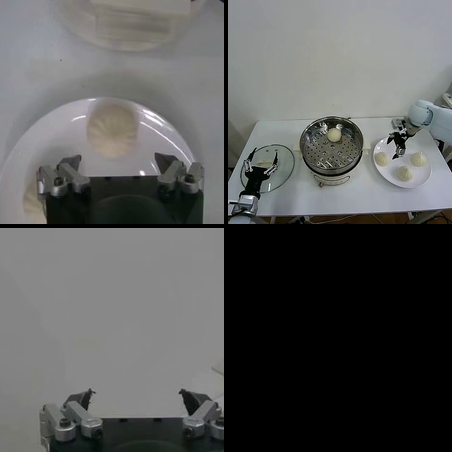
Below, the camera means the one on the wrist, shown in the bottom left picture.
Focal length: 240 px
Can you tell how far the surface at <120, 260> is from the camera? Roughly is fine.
22 in.
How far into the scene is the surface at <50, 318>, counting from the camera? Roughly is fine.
23 in.
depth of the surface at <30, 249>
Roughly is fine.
23 in.
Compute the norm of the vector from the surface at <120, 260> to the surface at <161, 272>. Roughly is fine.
4 in.
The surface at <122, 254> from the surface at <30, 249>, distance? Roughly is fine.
9 in.
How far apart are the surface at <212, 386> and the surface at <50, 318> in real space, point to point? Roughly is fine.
18 in.
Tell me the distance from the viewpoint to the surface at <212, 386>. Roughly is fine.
24 in.
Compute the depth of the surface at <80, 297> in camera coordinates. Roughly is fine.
23 in.
